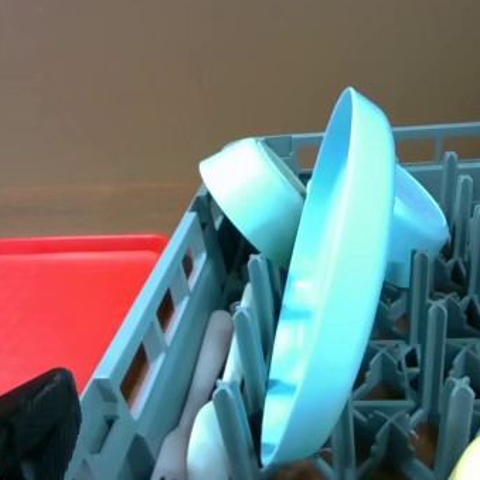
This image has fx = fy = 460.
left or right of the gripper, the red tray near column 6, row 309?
Left.
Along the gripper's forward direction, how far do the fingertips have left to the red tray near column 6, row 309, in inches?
About 11.0 inches.
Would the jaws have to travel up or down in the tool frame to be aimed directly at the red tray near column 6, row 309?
Down.
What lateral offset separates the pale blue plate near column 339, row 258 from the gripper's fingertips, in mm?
Right by 12 millimetres.
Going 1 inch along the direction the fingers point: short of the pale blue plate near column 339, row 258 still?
Yes.
